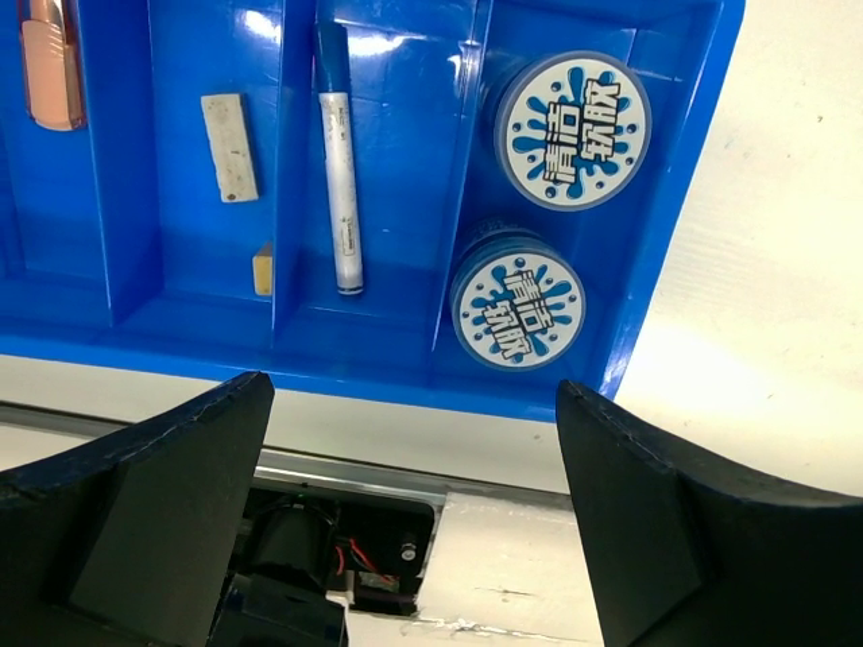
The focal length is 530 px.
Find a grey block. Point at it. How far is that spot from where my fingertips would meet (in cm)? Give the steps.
Where the fingertips would meet: pixel (409, 387), depth ≈ 14.9 cm
Grey block: pixel (231, 147), depth ≈ 27.5 cm
Forward = object depth − fingertip depth = 27.5 − 14.9 = 12.6 cm
Right of the fingertips ≈ -9.9 cm
Down from the fingertips ≈ -11.1 cm
Straight-line distance = √(forward² + right² + down²) = √(12.6² + (-9.9)² + (-11.1)²) = 19.5 cm
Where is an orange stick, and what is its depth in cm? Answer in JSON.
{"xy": [53, 69], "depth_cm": 25.1}
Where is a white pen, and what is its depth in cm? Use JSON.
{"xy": [340, 177], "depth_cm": 27.9}
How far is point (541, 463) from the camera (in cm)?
38.3
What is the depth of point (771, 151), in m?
0.29
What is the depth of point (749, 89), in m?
0.28
